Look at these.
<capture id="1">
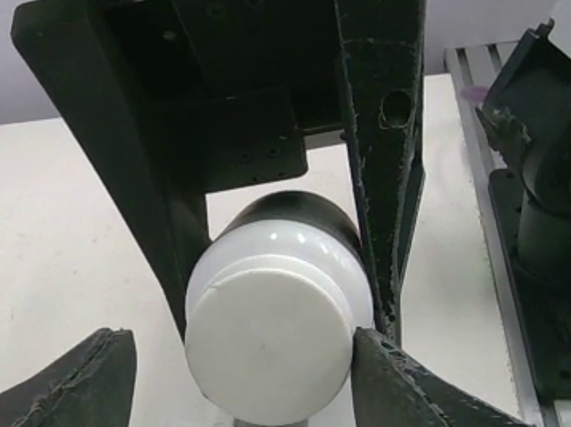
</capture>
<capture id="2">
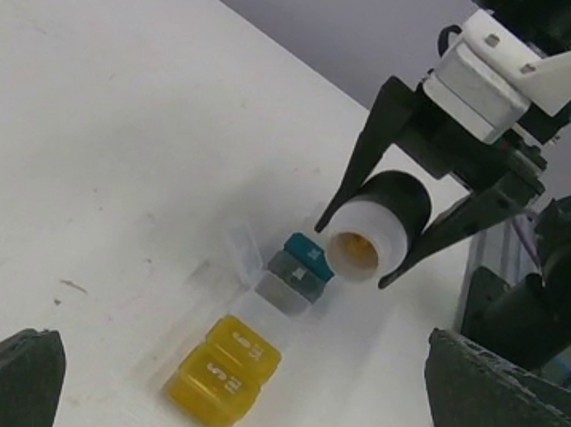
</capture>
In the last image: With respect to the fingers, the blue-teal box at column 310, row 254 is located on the right.
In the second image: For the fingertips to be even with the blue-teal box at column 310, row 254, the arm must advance 0.205 m.
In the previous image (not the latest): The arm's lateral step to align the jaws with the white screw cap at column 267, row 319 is 0.006 m right.
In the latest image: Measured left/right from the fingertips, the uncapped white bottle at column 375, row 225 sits 0.076 m right.
